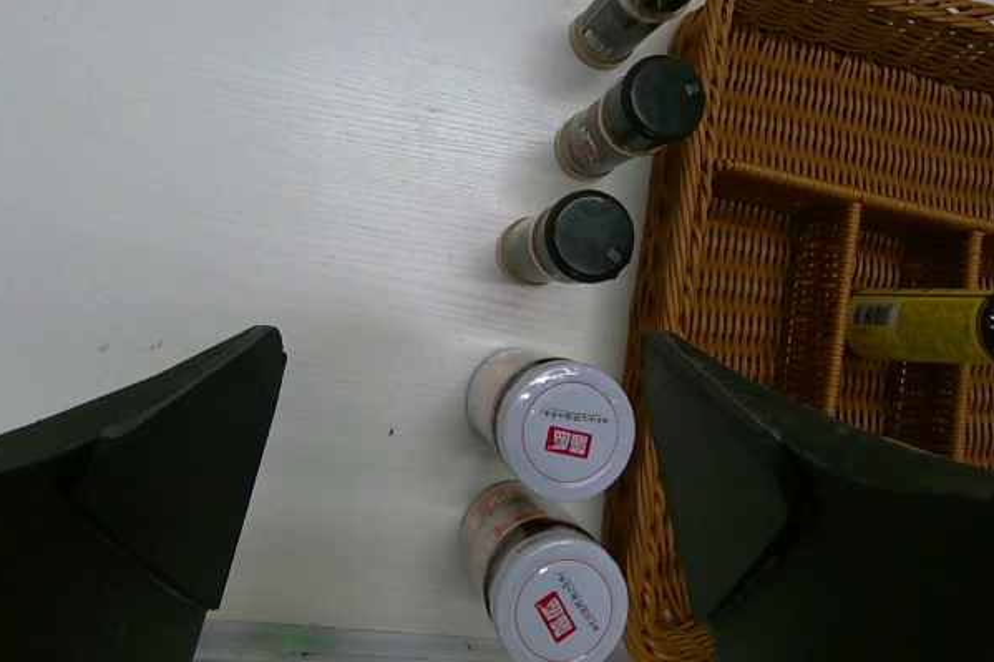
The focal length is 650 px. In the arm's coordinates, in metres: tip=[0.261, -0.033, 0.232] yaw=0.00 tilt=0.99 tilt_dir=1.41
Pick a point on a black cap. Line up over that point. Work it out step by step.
Black cap: pixel (588, 234)
Spot straight below the gripper: (385, 333)
Offset right in the image ≈ 0.077 m
Offset up in the image ≈ 0.043 m
Image right, in the arm's axes = (cos(yaw), sin(yaw)) = (cos(0.00), sin(0.00)) = (1.000, 0.000)
Image up, in the arm's axes = (-sin(yaw), cos(yaw)) = (0.000, 1.000)
Move = offset right · image right + offset up · image up = 0.077 · (1.000, 0.000) + 0.043 · (0.000, 1.000) = (0.077, 0.043) m
Goal = tip + move = (0.261, -0.033) + (0.077, 0.043) = (0.338, 0.010) m
Length of the move = √(0.077² + 0.043²) = 0.088 m
Already lined up (within 0.02 m)? 0.088 ≥ 0.02, so no
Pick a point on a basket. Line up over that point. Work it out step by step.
Basket: pixel (853, 160)
Spot straight below the gripper: (385, 333)
Offset right in the image ≈ 0.300 m
Offset up in the image ≈ 0.112 m
Image right, in the arm's axes = (cos(yaw), sin(yaw)) = (cos(0.00), sin(0.00)) = (1.000, 0.000)
Image up, in the arm's axes = (-sin(yaw), cos(yaw)) = (0.000, 1.000)
Move = offset right · image right + offset up · image up = 0.300 · (1.000, 0.000) + 0.112 · (0.000, 1.000) = (0.300, 0.112) m
Goal = tip + move = (0.261, -0.033) + (0.300, 0.112) = (0.561, 0.079) m
Length of the move = √(0.300² + 0.112²) = 0.320 m
Already lined up (within 0.02 m)? 0.320 ≥ 0.02, so no
